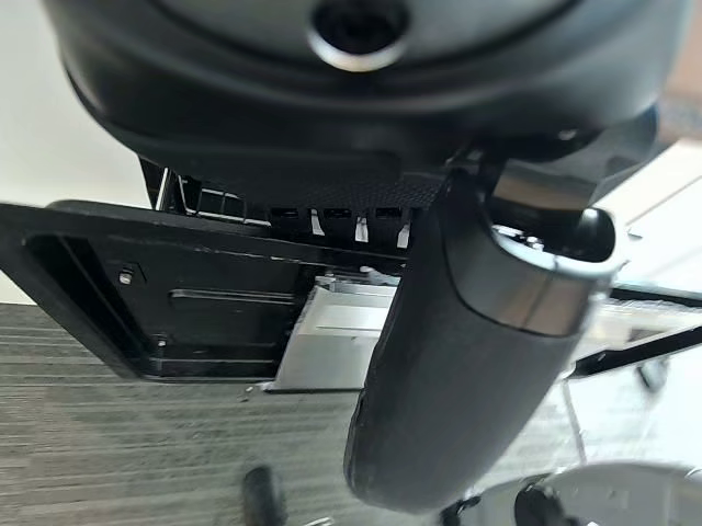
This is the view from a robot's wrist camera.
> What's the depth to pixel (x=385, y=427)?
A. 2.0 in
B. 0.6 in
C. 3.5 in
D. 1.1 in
C. 3.5 in
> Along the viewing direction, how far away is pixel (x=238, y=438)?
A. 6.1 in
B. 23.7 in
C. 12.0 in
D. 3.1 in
B. 23.7 in
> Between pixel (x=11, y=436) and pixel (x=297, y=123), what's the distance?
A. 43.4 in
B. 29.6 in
B. 29.6 in
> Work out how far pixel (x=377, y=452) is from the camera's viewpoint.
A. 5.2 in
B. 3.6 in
B. 3.6 in
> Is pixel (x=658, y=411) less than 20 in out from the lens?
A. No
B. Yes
A. No
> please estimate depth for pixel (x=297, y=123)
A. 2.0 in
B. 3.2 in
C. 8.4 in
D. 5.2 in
A. 2.0 in
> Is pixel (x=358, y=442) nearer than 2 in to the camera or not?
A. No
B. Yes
A. No
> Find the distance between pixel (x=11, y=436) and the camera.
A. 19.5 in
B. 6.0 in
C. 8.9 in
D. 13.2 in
A. 19.5 in
